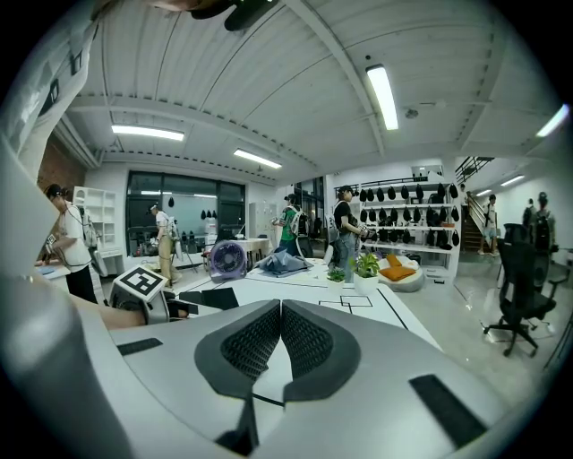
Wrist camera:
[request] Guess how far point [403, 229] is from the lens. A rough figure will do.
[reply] 2.1 meters
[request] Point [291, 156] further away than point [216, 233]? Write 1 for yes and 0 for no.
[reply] 0
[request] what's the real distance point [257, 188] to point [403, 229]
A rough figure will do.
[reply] 4.3 meters
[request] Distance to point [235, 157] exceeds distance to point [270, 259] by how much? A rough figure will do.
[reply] 2.1 meters
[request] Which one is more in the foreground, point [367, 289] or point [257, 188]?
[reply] point [367, 289]
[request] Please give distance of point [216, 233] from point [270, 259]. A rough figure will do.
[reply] 3.0 meters
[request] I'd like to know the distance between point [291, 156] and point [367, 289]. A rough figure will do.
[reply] 3.4 meters
